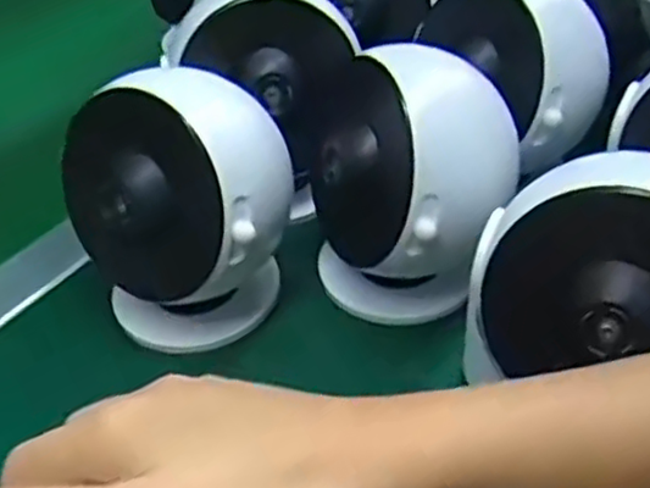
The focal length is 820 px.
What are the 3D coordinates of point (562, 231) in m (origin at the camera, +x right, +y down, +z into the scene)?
(0.085, -0.005, 0.288)

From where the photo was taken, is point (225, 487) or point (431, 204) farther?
point (431, 204)

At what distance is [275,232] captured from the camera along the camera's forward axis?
0.401 m

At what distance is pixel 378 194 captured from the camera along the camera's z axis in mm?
359

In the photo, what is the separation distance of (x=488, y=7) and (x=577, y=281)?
0.189 meters

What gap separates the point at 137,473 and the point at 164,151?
0.180 meters

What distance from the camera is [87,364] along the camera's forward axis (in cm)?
44.0

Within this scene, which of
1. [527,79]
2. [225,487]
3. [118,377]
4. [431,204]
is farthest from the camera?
[118,377]

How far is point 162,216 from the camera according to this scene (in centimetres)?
35.5

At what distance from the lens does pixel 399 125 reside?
0.343m

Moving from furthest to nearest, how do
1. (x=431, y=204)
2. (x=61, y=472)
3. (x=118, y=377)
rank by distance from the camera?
(x=118, y=377) > (x=431, y=204) > (x=61, y=472)

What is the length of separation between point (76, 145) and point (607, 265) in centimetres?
23.7

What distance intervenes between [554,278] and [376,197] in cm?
9.7

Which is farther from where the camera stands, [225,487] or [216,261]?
[216,261]

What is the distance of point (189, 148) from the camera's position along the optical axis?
34.4cm

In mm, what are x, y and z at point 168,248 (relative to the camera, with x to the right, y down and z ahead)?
(-68, 2, 358)

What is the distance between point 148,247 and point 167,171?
0.035m

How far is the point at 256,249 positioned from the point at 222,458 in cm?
21.0

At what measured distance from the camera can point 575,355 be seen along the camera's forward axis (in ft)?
0.957

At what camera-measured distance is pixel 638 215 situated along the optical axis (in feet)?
0.912

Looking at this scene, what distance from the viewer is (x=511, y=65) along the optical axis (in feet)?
1.348

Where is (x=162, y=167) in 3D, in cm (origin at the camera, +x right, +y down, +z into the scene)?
(-7.0, -3.3, 35.5)

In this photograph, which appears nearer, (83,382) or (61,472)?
(61,472)
